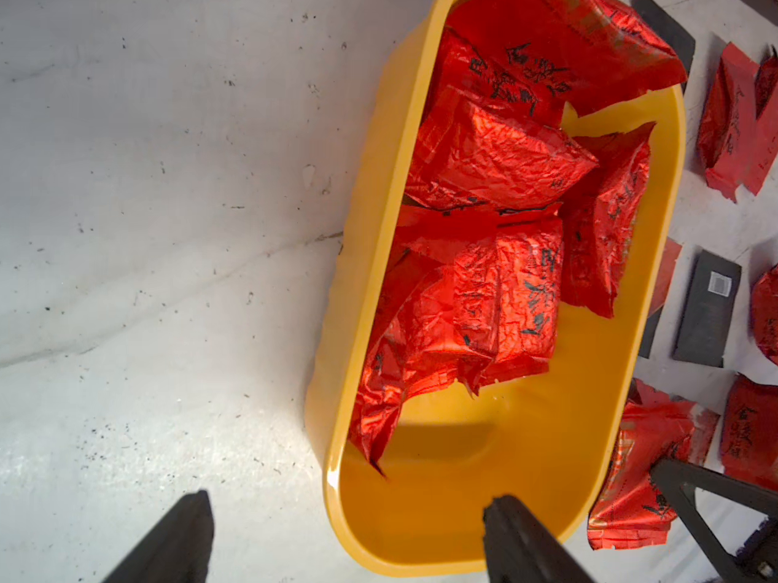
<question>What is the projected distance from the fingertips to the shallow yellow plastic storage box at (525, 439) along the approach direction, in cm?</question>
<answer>12.6 cm</answer>
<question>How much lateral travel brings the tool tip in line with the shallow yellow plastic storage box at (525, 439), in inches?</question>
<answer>right by 4.2 in</answer>
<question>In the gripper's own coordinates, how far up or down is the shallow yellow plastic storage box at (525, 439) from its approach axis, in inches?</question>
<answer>down by 4.3 in</answer>
